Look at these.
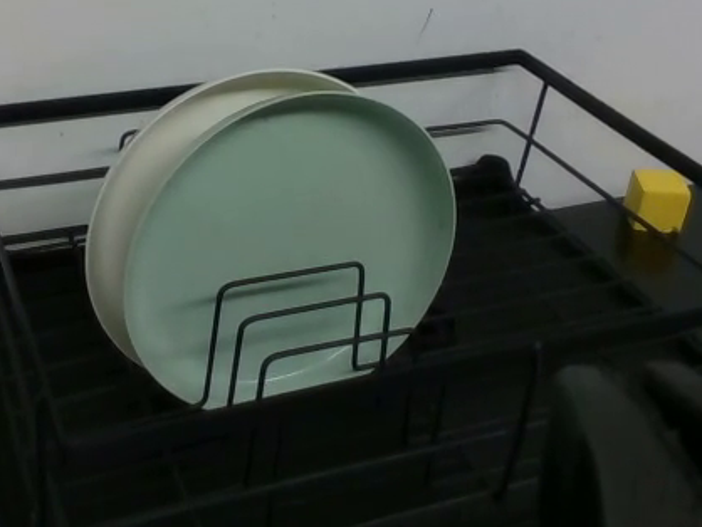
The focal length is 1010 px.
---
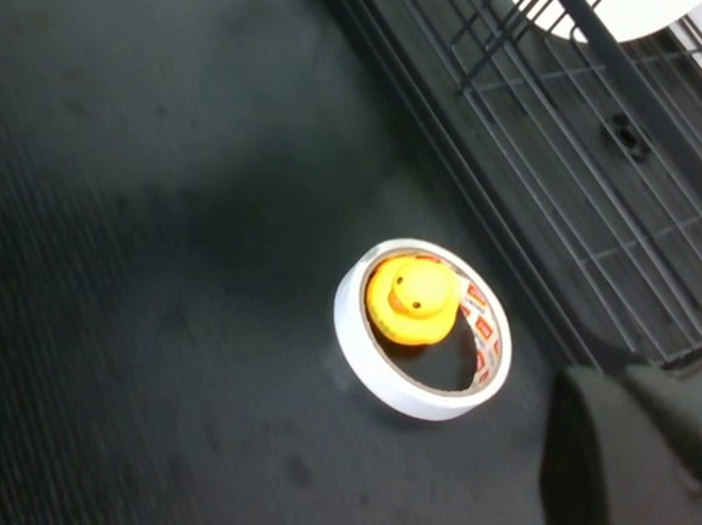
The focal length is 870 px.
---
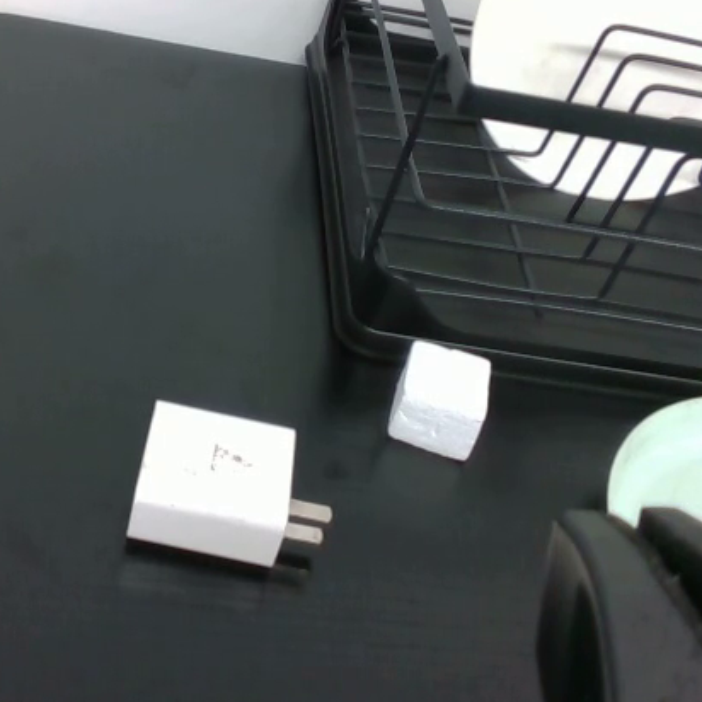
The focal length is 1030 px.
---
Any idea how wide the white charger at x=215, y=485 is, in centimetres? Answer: approx. 5.0 centimetres
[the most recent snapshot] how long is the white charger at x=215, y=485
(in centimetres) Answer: approx. 7.1 centimetres
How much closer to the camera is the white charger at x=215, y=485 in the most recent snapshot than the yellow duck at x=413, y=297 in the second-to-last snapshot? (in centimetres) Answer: 7.7 centimetres
